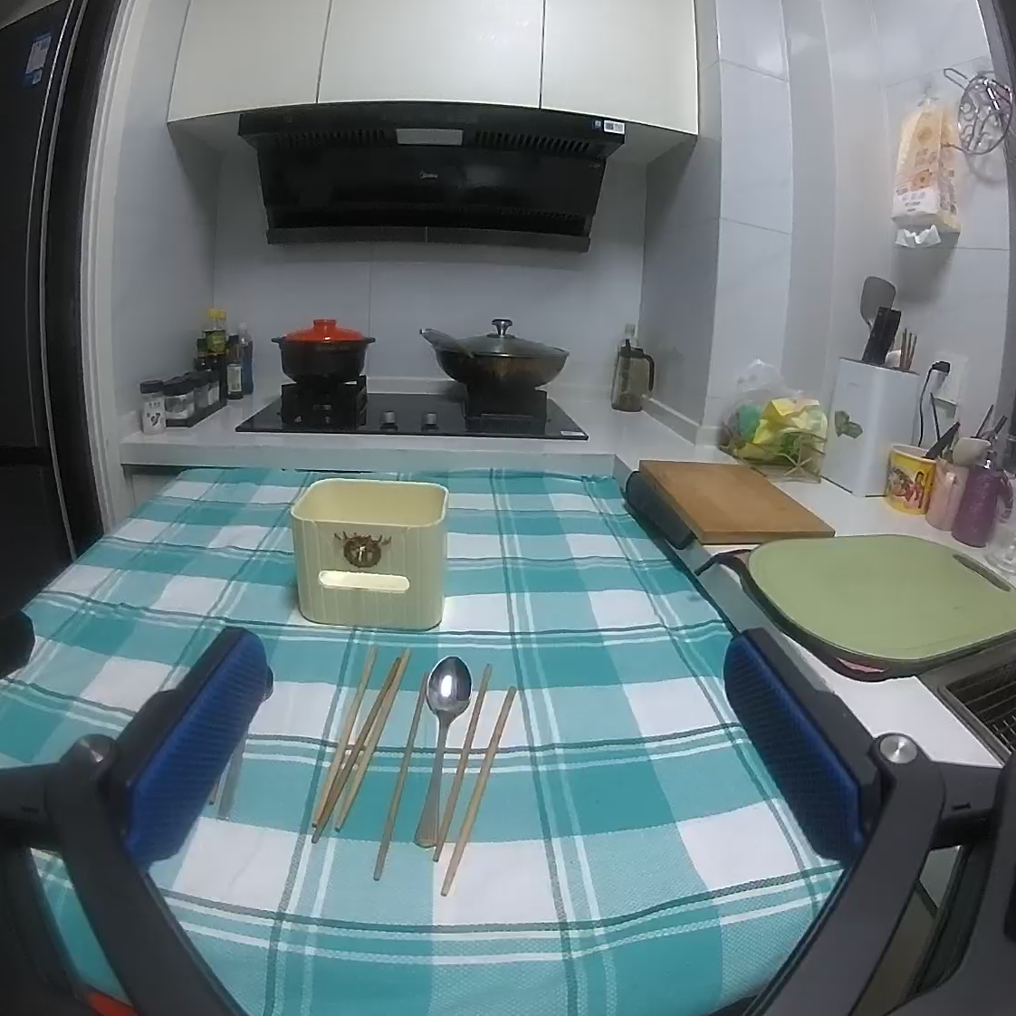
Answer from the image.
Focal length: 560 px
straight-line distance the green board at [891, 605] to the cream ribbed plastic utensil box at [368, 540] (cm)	57
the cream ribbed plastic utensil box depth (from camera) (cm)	54
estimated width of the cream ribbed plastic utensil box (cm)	16
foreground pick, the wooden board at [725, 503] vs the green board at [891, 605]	green board
